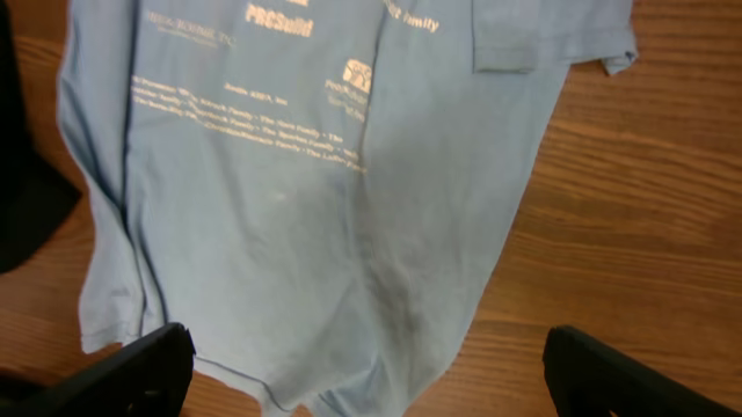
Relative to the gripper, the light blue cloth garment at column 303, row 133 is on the left.
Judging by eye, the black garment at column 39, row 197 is 358 mm from the camera.
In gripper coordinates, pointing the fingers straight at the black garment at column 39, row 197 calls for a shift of 317 mm left and 69 mm down.
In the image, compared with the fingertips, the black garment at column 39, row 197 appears higher.
